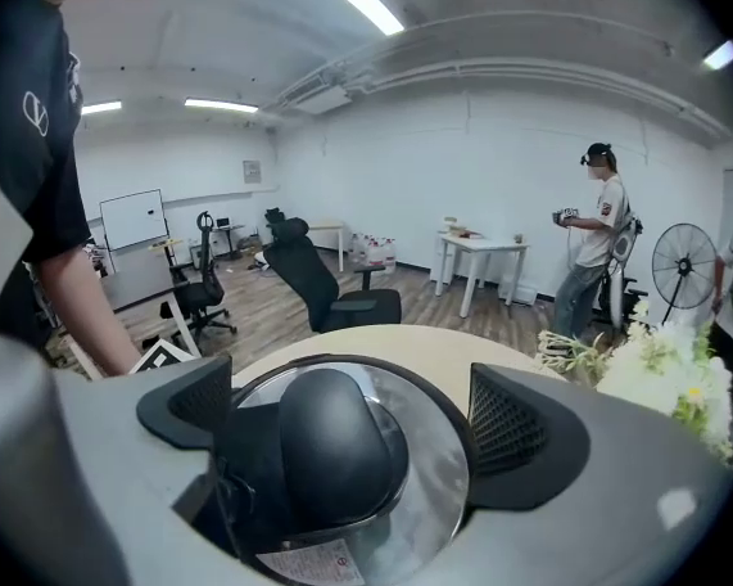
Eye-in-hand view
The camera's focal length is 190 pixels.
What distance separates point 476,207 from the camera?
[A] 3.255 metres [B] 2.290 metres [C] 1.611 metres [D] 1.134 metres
B
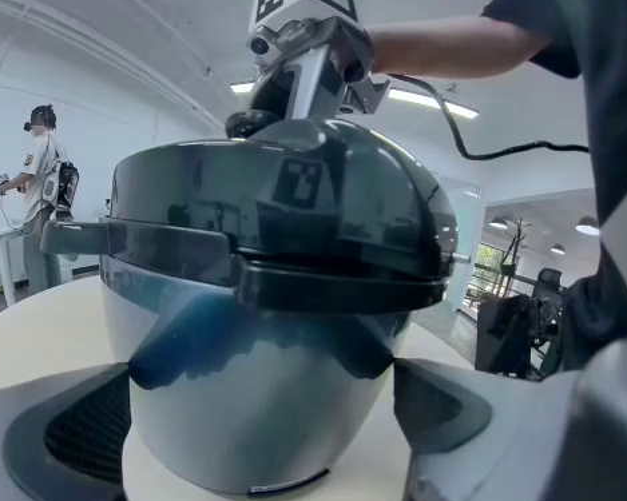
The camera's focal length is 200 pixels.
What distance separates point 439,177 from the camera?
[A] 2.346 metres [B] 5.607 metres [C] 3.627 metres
C
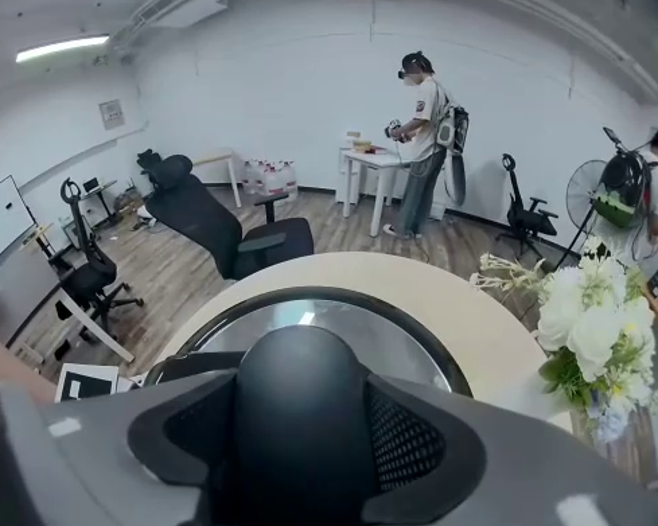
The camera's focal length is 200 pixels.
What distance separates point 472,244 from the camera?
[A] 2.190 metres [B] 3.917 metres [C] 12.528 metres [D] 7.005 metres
A
